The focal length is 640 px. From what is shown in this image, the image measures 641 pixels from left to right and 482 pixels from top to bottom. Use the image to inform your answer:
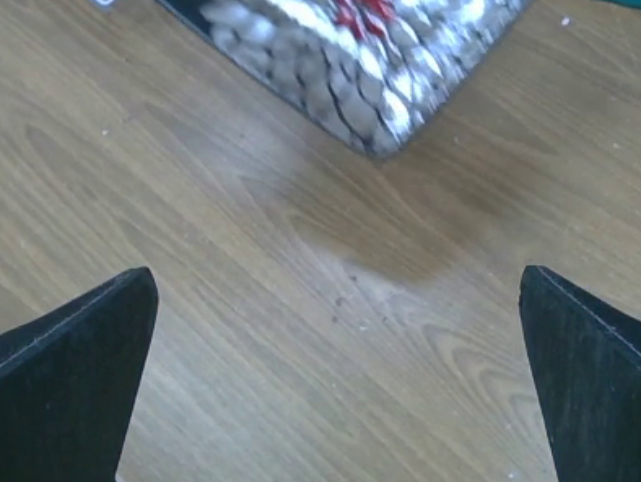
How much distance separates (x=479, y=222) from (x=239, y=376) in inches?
6.76

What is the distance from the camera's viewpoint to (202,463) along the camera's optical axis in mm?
383

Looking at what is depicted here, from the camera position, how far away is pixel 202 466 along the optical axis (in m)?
0.38

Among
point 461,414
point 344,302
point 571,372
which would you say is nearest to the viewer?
point 571,372

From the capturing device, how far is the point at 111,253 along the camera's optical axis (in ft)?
1.42

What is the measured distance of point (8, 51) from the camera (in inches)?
19.73

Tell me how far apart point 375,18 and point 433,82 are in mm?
37

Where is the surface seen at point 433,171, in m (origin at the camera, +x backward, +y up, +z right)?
(-0.402, 0.044, 0.072)

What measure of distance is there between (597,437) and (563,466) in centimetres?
2.2

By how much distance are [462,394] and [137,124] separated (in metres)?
0.29

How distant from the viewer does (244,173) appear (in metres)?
0.43

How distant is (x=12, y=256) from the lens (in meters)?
0.45

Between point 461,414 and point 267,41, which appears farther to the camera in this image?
point 461,414

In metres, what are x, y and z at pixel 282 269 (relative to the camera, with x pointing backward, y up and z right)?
(-0.405, -0.017, -0.023)

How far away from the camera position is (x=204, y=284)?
413mm

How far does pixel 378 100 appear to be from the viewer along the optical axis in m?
0.27

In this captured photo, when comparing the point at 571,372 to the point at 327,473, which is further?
the point at 327,473

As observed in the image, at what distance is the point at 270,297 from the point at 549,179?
186 mm

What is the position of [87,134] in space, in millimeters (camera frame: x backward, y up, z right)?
(-464, 77, -167)

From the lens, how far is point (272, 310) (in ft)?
1.31

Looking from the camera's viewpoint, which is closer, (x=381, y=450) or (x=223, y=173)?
(x=381, y=450)

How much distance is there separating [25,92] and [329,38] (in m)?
0.32

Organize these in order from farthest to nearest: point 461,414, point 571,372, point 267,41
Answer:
point 461,414, point 267,41, point 571,372
